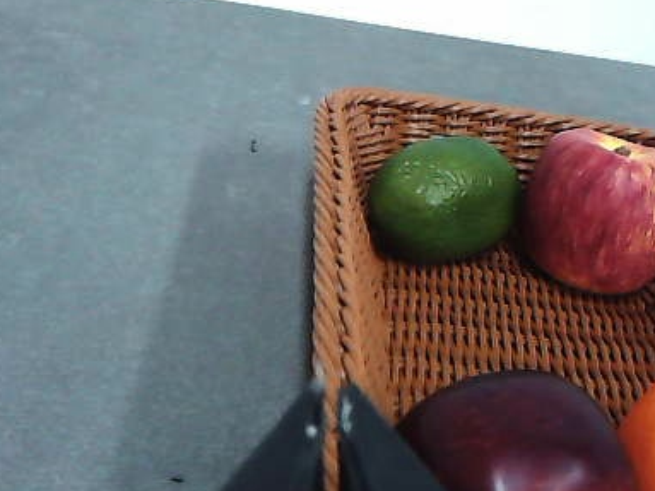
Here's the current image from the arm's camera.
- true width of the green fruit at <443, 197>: 69 millimeters
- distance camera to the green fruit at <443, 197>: 337 millimeters
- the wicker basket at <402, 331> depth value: 323 millimeters
